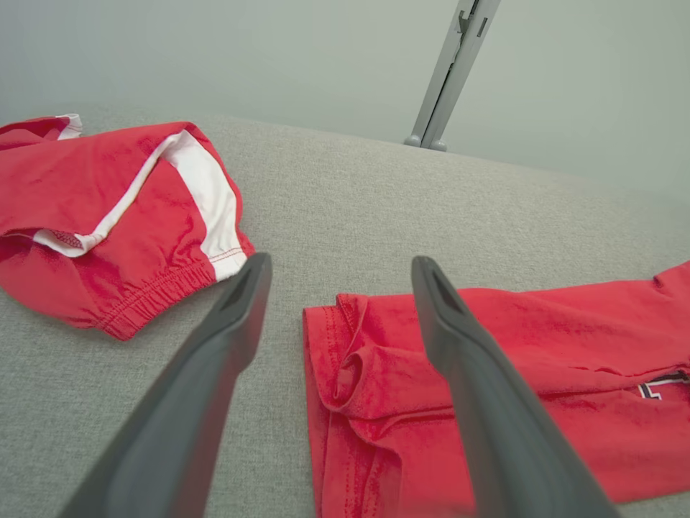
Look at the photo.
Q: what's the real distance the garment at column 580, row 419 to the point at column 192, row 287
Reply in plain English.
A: Going straight from the garment at column 580, row 419 to the point at column 192, row 287 covers 25.6 cm.
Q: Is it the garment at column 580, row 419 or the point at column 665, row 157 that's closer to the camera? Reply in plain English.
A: Comparing how far the garment at column 580, row 419 and the point at column 665, row 157 are from the camera, the nearer is the garment at column 580, row 419.
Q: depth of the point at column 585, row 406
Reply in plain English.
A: From the viewpoint of this photo, the point at column 585, row 406 is 23.2 cm away.
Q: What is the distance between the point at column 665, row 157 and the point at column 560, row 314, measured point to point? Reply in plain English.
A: The estimated distance from the point at column 560, row 314 to the point at column 665, row 157 is 98.0 cm.
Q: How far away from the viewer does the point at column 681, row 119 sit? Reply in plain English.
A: Looking through the camera, the point at column 681, row 119 is about 82.6 cm away.
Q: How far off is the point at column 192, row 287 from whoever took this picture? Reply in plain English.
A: The point at column 192, row 287 lies at roughly 20.5 cm from the camera.
